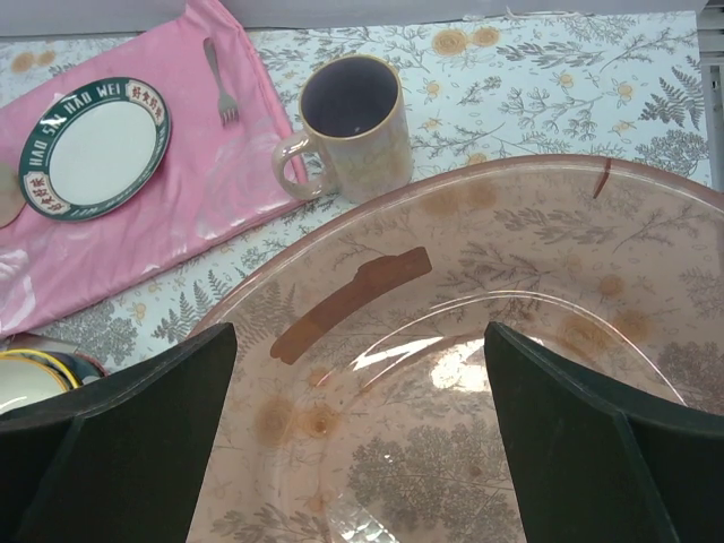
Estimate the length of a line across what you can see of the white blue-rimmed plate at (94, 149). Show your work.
Real span: about 19.7 cm
Edge pixels: (35, 209), (154, 89)
Span in pixels = sqrt((154 - 35)^2 + (209 - 89)^2) = 169 px
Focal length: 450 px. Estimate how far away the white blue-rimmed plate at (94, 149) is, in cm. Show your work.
Distance = focal length * real span / span in pixels = 450 * 19.7 / 169 = 52.5 cm
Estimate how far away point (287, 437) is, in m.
0.396
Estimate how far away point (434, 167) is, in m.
0.457
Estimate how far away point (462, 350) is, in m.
0.393
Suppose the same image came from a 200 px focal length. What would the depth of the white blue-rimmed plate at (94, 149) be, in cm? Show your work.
Distance = focal length * real span / span in pixels = 200 * 19.7 / 169 = 23.3 cm
